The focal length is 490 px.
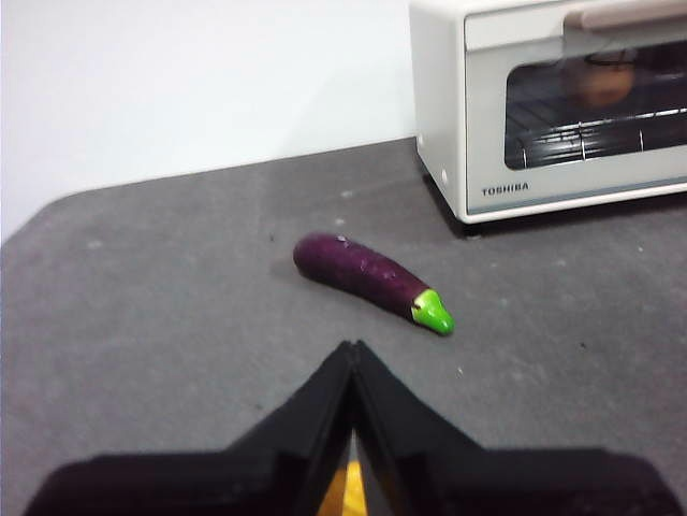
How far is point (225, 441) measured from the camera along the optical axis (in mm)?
296

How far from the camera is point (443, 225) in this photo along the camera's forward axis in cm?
49.7

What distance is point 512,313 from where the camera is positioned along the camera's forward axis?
0.36m

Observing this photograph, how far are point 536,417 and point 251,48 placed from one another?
0.61 metres

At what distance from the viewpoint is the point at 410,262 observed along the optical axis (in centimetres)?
44.3

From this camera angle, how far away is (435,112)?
47.9 cm

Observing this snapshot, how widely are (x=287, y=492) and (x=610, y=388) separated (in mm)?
287

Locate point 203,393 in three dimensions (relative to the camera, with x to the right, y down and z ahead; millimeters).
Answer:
(-101, 92, 333)

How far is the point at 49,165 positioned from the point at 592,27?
71.0 cm

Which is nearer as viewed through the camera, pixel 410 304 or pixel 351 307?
pixel 410 304

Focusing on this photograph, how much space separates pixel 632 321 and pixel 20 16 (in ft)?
2.52

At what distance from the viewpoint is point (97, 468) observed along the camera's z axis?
5.6 cm

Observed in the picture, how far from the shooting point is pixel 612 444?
10.27 inches

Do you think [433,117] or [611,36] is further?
[433,117]

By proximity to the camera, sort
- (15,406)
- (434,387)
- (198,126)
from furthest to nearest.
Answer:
(198,126) > (15,406) > (434,387)

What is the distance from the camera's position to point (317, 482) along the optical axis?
79mm

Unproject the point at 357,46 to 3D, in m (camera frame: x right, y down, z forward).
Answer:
(0.009, -0.304, 0.703)
